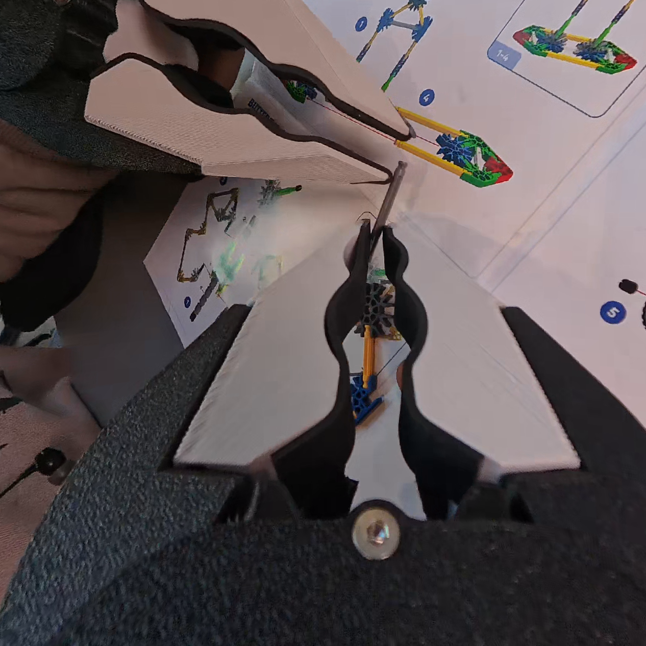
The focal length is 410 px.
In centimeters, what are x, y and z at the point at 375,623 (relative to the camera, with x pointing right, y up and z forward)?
(0.6, -3.2, 4.9)

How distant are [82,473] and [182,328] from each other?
20.0cm

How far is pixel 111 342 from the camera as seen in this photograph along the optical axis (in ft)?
1.058

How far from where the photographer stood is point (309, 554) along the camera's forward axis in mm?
55

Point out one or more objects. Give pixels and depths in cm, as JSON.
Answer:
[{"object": "short grey rod", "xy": [390, 197], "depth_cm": 16.1}, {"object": "big printed sheet", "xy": [628, 178], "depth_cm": 11.0}]

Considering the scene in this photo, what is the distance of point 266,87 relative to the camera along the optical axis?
220 millimetres

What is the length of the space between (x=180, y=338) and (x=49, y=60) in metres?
0.161

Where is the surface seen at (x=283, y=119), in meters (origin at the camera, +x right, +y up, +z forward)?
(-0.020, 0.110, 0.211)

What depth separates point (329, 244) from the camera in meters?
0.120

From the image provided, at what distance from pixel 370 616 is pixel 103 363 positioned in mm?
321

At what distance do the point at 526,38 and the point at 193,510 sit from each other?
17.0 cm

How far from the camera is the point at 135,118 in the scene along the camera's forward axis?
5.38 inches

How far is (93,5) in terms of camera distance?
0.131 m

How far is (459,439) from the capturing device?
6.8 cm

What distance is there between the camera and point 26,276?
35.9cm
